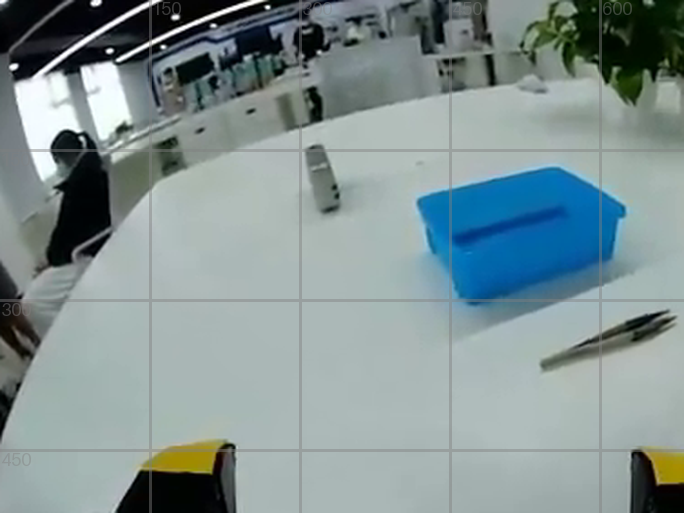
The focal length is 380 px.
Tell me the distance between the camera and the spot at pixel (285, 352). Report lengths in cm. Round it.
33 cm
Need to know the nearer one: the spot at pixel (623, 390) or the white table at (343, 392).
the spot at pixel (623, 390)
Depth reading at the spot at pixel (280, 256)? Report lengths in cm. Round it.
47 cm
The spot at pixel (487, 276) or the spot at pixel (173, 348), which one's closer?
the spot at pixel (487, 276)
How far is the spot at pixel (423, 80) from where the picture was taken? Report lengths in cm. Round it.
160 cm
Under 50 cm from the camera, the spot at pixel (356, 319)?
yes
